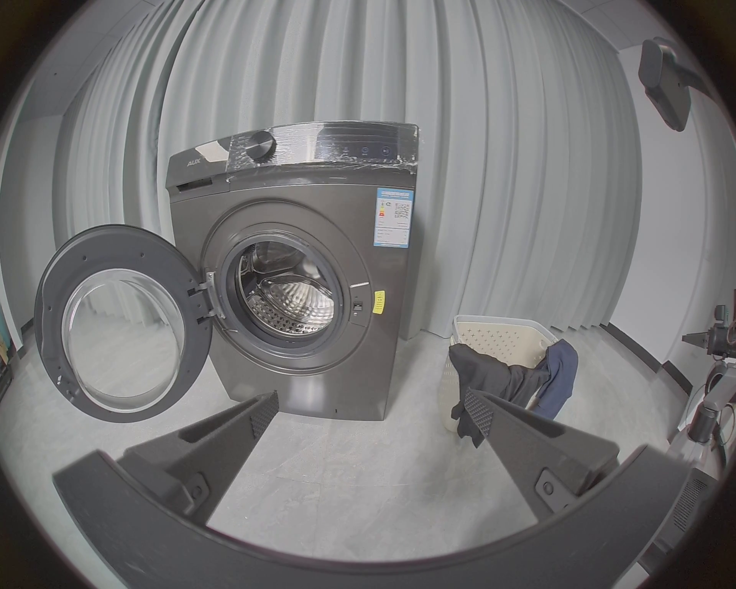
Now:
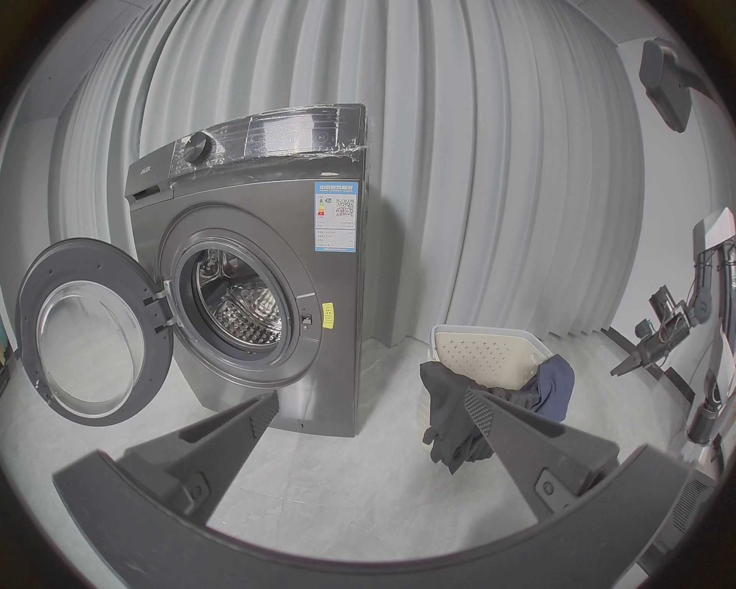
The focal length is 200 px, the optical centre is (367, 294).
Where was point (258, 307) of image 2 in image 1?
[288, 301]
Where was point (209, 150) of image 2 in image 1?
[274, 149]
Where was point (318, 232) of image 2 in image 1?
[377, 230]
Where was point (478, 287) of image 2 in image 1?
[488, 283]
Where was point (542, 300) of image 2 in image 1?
[545, 296]
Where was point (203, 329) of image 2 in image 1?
[244, 320]
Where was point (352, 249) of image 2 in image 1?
[405, 245]
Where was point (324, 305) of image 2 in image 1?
[377, 293]
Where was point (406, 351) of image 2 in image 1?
[421, 343]
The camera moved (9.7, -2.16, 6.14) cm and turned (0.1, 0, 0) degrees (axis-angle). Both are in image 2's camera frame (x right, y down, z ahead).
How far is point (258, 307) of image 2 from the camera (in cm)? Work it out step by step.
Match in image 1: (288, 301)
Lens distortion: too large to triangulate
Depth: about 67.7 cm
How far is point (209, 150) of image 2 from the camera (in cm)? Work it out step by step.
Match in image 1: (274, 149)
Lens distortion: too large to triangulate
Depth: about 23.7 cm
